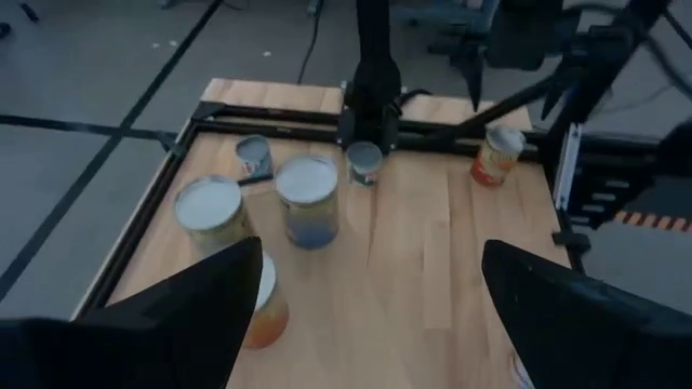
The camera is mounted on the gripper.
When you look at this photo, can you tell me which of the two, the spot at pixel x=483, y=326 or the spot at pixel x=562, y=200, is positioned farther away from the camera that took it?
Answer: spot at pixel x=562, y=200
How far is the spot at pixel x=240, y=280 away from the spot at pixel x=544, y=95? Report lengths in centimetres.
Answer: 65.4
Depth of the spot at pixel x=463, y=128 from the viewer? Report lengths in centimetres.
Answer: 69.1
What's the distance between the spot at pixel x=562, y=200 and the spot at pixel x=463, y=128? Report lengths in centimetres.
Answer: 23.1
What depth would a depth sensor at the camera report for the spot at pixel x=526, y=358? Report lengths in centimetres.
Answer: 8.7
